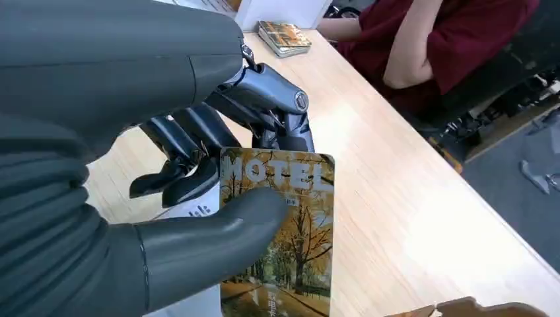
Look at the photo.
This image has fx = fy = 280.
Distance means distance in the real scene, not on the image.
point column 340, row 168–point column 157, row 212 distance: 8.0 inches
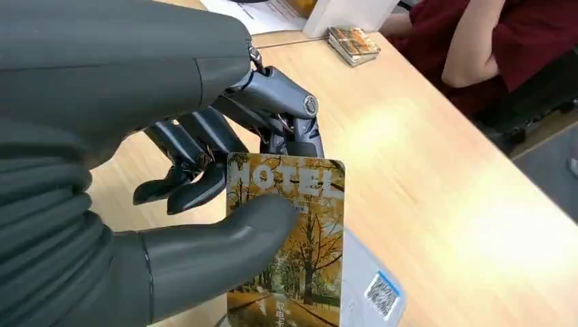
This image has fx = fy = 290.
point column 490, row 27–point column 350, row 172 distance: 17.9 inches
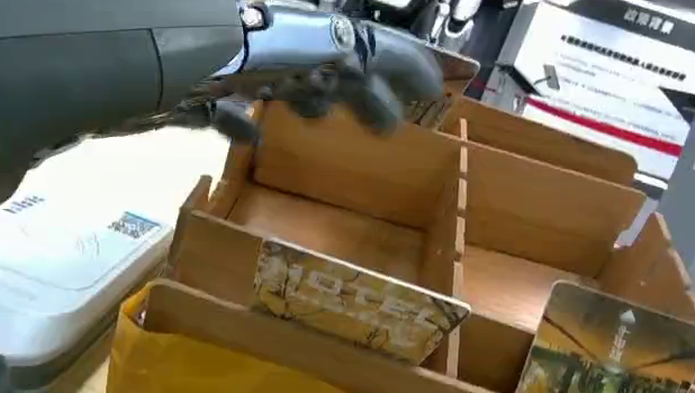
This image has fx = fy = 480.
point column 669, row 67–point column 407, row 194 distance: 198.7 inches
